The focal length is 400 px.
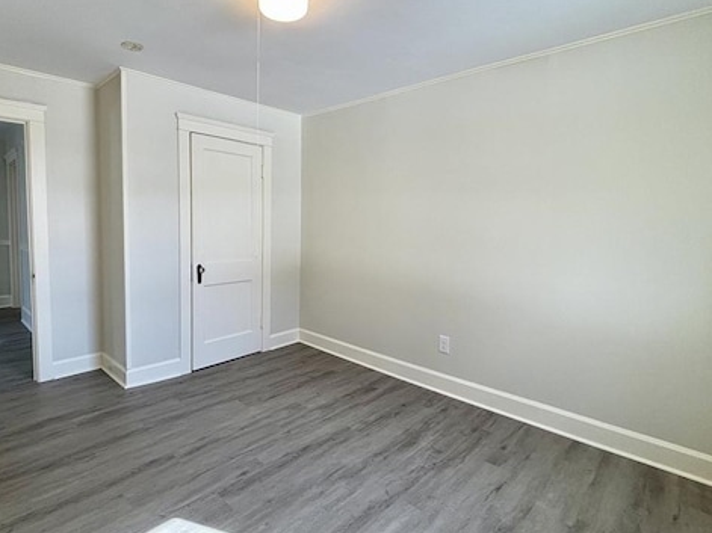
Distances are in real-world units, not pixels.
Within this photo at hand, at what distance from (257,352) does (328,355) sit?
733 millimetres

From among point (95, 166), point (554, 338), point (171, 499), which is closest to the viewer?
point (171, 499)

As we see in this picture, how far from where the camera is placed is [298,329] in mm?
4478

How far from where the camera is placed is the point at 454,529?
190 cm

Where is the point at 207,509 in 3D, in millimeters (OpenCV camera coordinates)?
(-715, 1156, 1897)

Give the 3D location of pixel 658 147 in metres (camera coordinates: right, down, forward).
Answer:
(1.67, -0.67, 2.33)

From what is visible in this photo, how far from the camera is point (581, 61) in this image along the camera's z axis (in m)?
2.52

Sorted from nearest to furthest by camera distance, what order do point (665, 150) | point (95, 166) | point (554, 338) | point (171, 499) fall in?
point (171, 499), point (665, 150), point (554, 338), point (95, 166)

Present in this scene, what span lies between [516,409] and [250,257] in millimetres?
2622

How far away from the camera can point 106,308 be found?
3360mm

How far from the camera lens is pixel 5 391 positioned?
2912 millimetres

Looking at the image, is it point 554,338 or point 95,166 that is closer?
point 554,338

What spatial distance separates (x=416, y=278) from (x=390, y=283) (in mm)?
275

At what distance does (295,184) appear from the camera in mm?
4254

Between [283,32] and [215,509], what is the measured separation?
260 centimetres

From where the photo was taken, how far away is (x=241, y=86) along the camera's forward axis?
3253 millimetres

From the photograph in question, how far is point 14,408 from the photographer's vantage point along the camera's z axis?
268 centimetres

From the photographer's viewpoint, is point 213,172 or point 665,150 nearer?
point 665,150

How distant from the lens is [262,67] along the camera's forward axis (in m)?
2.83

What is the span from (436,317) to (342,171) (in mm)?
1666

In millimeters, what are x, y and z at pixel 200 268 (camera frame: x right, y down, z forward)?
(-1420, 7, 3493)

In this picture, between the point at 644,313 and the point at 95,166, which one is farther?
the point at 95,166

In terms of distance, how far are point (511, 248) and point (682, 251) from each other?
896 millimetres
